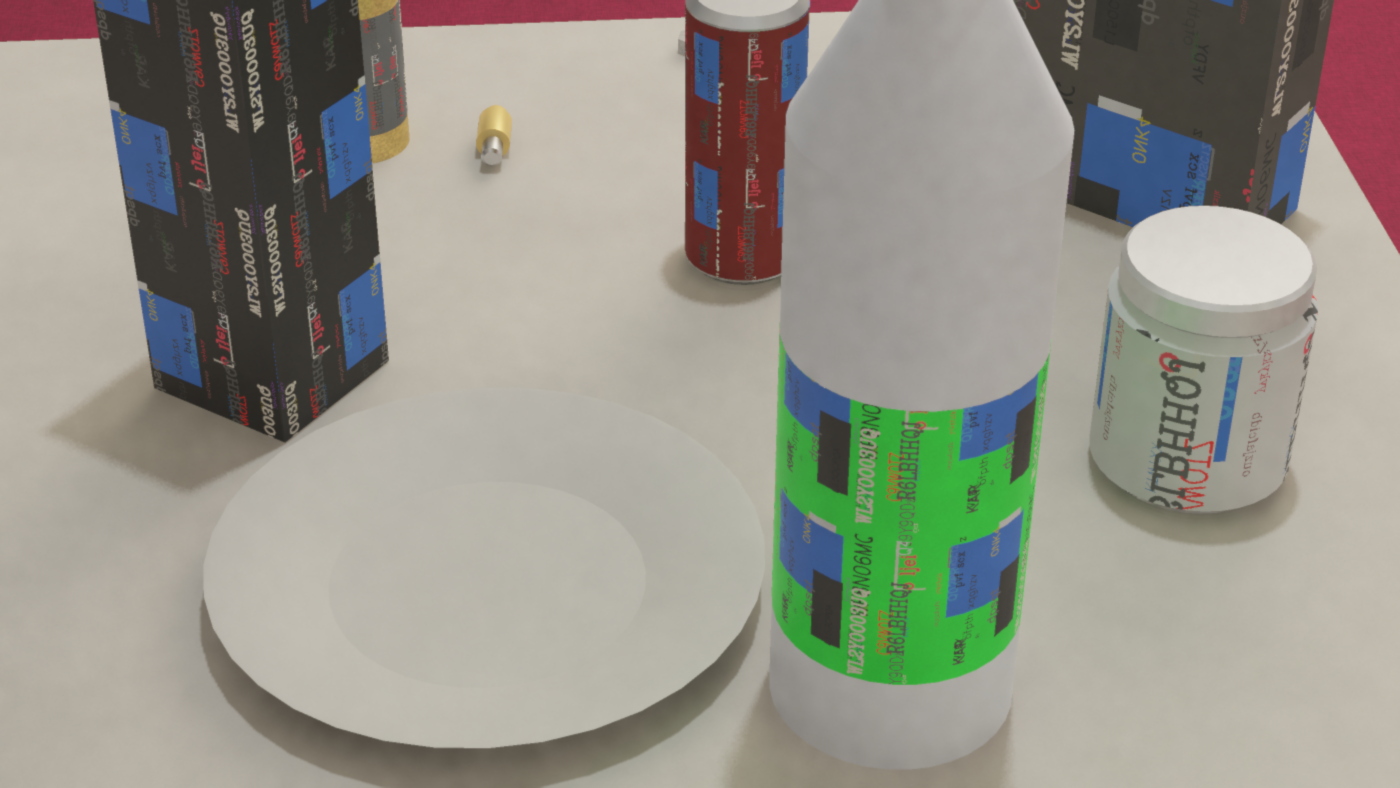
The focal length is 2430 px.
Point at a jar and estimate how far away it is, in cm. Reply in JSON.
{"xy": [1203, 359], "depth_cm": 91.0}
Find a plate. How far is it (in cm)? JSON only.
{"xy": [484, 567], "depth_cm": 92.5}
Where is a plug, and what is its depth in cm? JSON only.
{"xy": [493, 134], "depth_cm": 117.2}
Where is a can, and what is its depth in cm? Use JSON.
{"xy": [739, 131], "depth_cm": 104.0}
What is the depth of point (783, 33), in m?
1.02
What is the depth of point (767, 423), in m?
1.01
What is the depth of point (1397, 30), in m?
2.69
